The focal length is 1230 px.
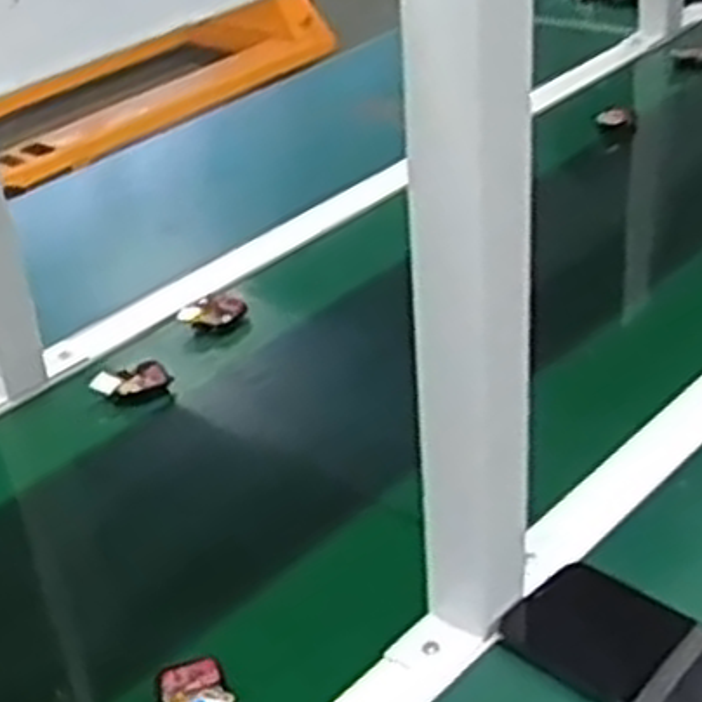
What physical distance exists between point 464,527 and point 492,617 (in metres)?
0.057

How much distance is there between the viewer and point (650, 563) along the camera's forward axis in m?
0.742

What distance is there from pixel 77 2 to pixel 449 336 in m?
0.252

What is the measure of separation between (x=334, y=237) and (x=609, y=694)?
1.490ft

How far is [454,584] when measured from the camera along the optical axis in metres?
0.652

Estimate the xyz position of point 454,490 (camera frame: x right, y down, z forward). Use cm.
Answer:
(5.3, 7.2, 62.7)

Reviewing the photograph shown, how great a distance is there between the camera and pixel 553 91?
5.095ft

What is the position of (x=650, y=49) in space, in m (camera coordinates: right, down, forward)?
(0.331, -0.331, 1.409)

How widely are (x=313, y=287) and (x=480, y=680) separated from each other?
419 millimetres

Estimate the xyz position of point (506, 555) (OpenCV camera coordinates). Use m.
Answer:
(0.082, 0.108, 0.643)

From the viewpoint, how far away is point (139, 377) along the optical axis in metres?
0.909

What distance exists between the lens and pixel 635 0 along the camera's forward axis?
1414 millimetres

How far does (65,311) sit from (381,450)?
2.002 ft

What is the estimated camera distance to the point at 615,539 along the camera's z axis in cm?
76.0

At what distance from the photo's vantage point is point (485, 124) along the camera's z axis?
0.523 m

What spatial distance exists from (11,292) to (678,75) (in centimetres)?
81.1

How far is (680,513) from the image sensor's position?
2.411 feet

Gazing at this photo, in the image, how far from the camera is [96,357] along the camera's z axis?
956mm
